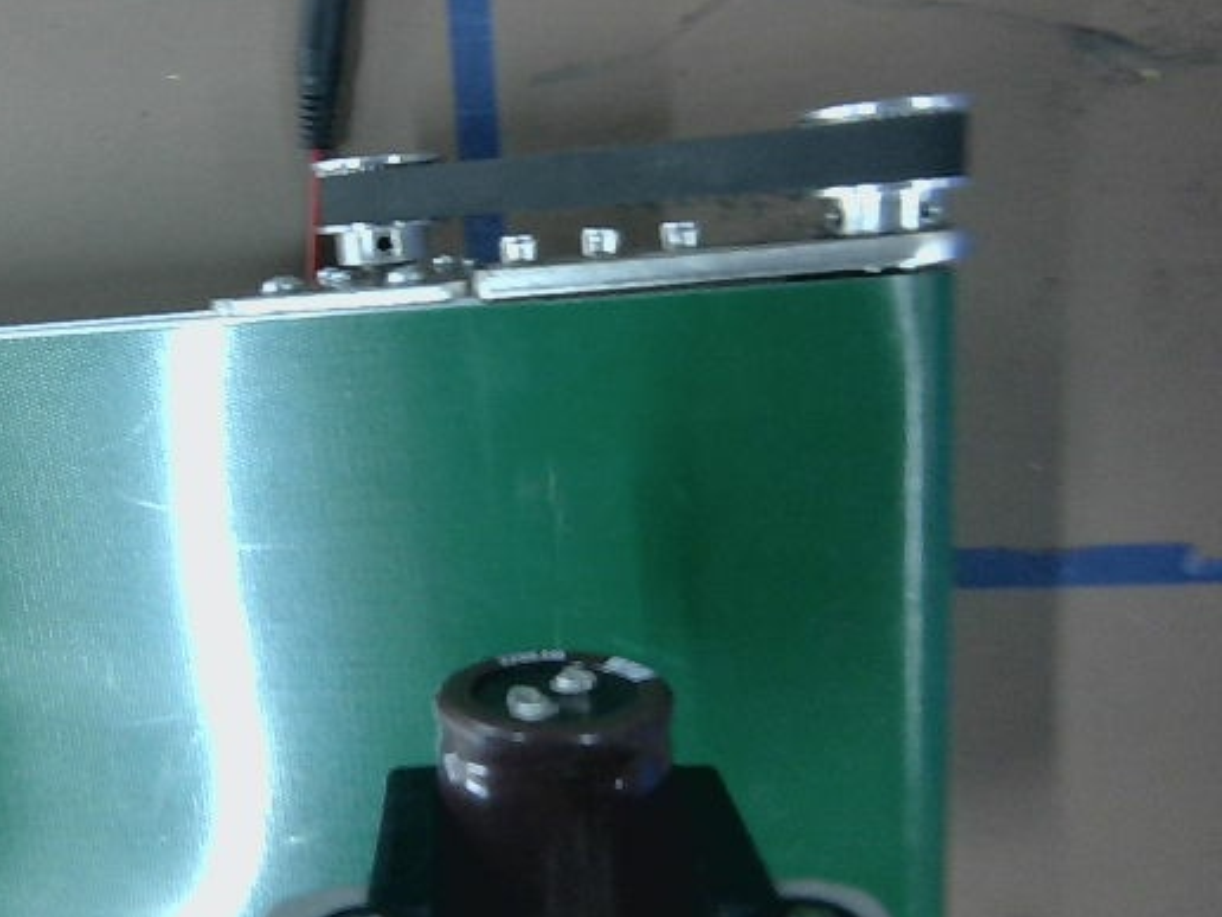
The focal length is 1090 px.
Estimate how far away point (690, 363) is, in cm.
18.9
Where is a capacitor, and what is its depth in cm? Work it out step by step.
Pixel: (550, 735)
Endpoints: (444, 824), (667, 822)
Span in pixels = sqrt((667 - 444)**2 + (824 - 822)**2) = 223 px
Real span ~ 2.8 cm
Depth = focal length * real span / span in pixels = 1090 * 2.8 / 223 = 13.7 cm
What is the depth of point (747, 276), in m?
0.183
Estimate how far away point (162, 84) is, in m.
0.264
